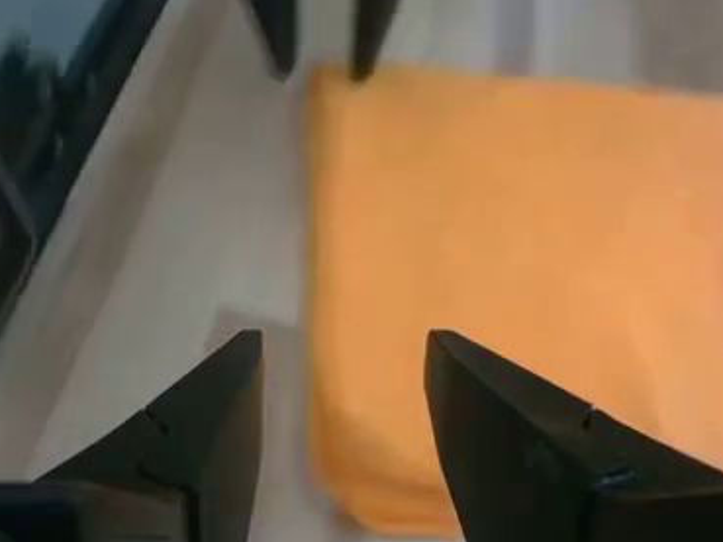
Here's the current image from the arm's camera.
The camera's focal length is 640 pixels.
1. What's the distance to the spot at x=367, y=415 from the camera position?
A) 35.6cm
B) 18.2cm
B
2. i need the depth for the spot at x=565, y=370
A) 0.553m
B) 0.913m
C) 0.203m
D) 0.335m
C
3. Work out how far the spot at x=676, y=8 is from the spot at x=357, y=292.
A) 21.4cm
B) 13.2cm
A
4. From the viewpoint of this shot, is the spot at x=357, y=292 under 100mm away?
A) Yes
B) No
B
